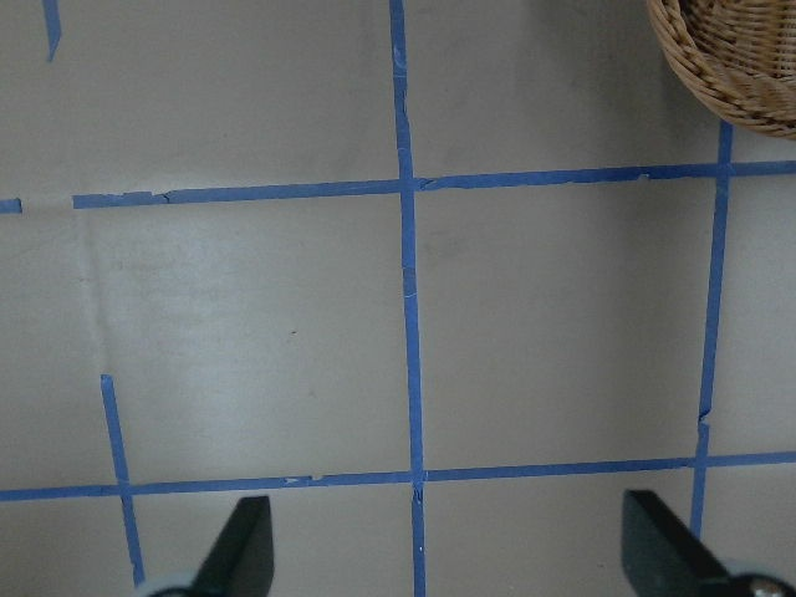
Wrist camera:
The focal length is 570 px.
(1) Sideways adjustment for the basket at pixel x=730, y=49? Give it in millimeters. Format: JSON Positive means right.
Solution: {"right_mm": 216}
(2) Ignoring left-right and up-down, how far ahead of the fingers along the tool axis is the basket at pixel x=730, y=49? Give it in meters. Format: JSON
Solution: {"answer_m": 0.26}
